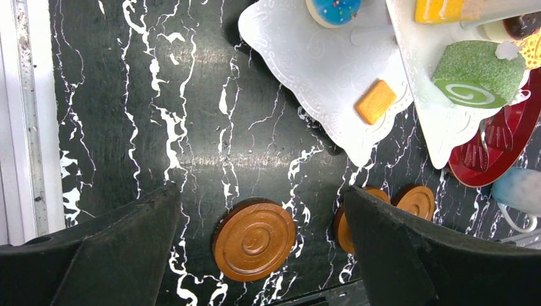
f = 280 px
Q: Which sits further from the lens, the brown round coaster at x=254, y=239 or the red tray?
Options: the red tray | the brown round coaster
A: the red tray
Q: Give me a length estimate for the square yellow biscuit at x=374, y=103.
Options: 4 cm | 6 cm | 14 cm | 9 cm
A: 6 cm
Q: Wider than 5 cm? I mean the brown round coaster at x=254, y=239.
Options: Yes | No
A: Yes
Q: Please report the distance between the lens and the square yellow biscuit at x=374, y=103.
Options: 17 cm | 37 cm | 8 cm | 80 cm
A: 37 cm
